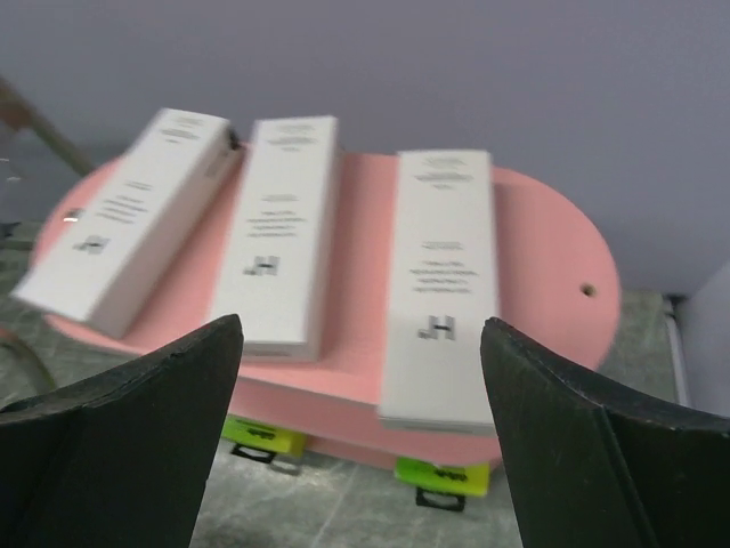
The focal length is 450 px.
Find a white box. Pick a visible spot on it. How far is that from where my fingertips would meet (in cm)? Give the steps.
Where the fingertips would meet: at (357, 327), depth ≈ 14.9 cm
White box: at (97, 276), depth ≈ 26.2 cm
Forward = object depth - fingertip depth = 26.2 - 14.9 = 11.3 cm
Right of the fingertips ≈ -15.7 cm
Down from the fingertips ≈ -1.5 cm
Total distance = √(forward² + right² + down²) = √(11.3² + (-15.7)² + (-1.5)²) = 19.4 cm
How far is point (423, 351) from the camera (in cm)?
21.8
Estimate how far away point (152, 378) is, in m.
0.09
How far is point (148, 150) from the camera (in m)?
0.31
